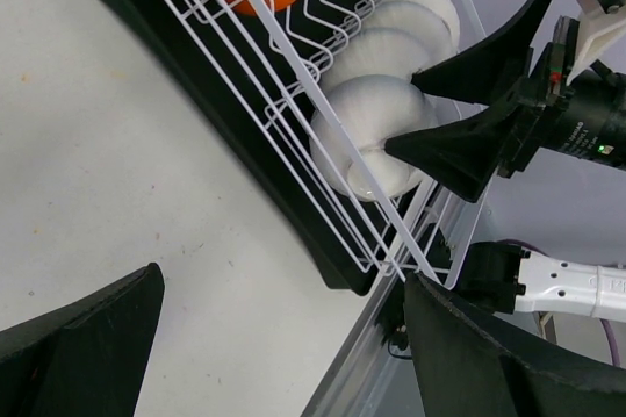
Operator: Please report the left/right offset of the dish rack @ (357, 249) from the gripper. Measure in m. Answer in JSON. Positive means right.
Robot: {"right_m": 0.063}
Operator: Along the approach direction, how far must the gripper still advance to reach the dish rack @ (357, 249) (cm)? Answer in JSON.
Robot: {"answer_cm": 20.7}
